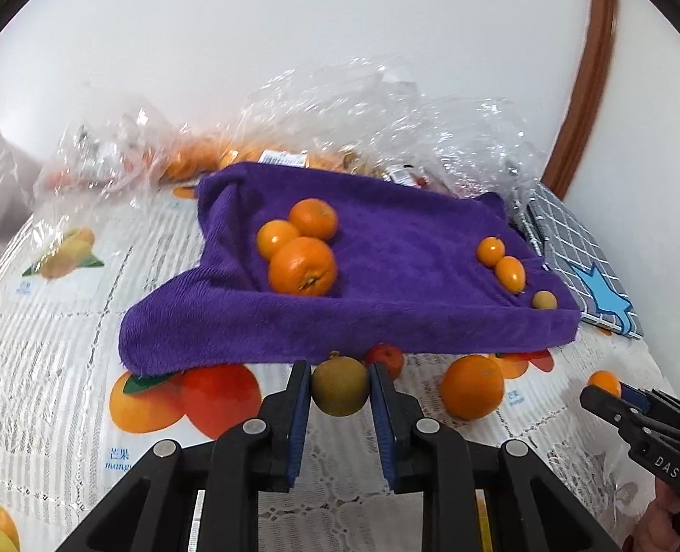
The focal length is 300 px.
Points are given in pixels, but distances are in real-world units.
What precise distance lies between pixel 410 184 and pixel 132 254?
33.3 cm

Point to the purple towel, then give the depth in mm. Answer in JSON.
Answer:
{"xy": [392, 316], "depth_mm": 163}

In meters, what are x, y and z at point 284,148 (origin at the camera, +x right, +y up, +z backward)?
(-0.071, 0.164, -0.352)

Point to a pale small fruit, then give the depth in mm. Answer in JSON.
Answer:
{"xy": [543, 300], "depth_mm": 247}

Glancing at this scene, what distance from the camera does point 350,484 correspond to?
0.113m

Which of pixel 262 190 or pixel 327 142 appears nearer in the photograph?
pixel 262 190

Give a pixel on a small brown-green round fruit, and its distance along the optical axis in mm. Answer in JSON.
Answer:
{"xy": [340, 391], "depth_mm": 103}

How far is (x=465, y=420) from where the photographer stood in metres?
0.153

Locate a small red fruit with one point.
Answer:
(388,355)

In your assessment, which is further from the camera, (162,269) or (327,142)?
(327,142)

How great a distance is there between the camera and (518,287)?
26.1 cm

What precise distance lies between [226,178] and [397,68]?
355 mm

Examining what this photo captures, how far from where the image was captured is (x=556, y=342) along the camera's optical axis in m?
0.216

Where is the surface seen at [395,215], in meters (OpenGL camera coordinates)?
(0.066, 0.072, -0.344)

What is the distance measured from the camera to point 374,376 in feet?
0.344

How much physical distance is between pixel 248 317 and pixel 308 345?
3.7 centimetres

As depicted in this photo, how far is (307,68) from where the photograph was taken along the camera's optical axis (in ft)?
1.075

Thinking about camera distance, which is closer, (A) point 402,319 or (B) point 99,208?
(A) point 402,319

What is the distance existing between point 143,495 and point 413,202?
363mm

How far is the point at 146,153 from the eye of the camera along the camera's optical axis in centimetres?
24.4

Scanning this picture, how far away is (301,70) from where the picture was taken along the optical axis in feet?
1.073
